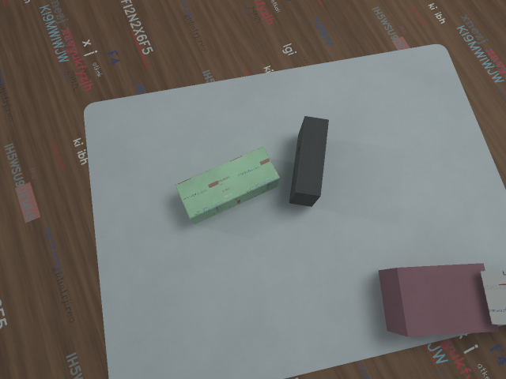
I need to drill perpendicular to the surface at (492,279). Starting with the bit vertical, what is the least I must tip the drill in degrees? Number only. 52
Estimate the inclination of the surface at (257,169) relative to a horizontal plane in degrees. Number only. 0
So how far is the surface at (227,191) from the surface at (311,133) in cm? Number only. 9.9
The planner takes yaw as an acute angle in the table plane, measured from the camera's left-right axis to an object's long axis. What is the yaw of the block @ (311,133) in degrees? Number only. 81
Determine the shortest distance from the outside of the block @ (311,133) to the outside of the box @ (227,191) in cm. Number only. 1.5
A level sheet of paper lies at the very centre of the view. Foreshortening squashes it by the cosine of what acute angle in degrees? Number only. 16
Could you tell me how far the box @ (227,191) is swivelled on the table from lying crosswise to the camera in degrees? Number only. 26
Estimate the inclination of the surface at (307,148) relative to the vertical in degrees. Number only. 90
